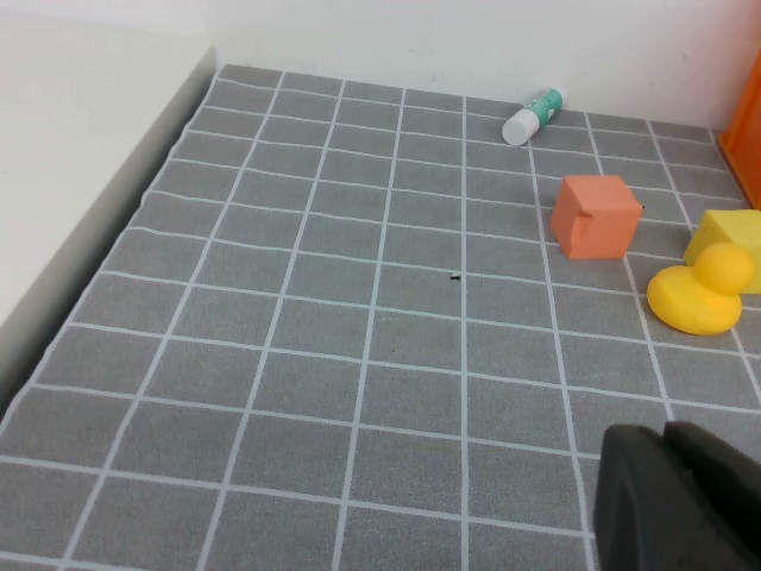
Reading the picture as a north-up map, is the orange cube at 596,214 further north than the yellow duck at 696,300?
Yes
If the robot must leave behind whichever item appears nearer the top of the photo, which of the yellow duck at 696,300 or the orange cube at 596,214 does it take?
The yellow duck
